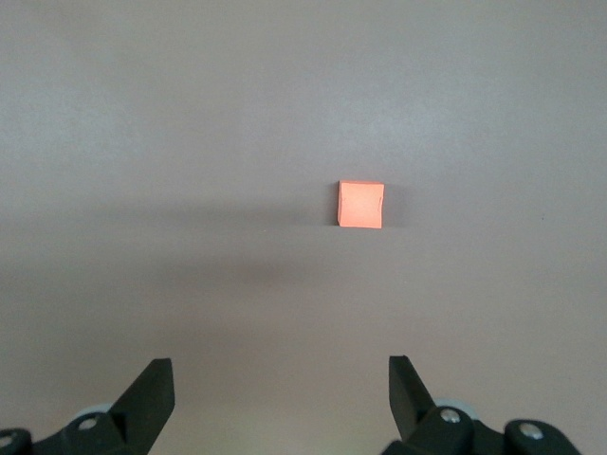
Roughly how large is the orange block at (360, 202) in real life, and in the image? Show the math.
Real span ≈ 6.8 cm
Edge pixels: (359, 228), (361, 181)
Span in the image = √((361 − 359)² + (228 − 181)²) = 47 px
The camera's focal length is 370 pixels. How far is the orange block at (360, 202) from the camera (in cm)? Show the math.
Depth = focal length × real span ÷ span in the image = 370 × 6.8 ÷ 47 = 53.5 cm
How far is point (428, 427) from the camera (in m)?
0.102
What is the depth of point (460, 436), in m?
0.096
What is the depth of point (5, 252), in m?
0.629
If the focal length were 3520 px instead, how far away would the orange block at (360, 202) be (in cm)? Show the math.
Depth = focal length × real span ÷ span in the image = 3520 × 6.8 ÷ 47 = 509.3 cm
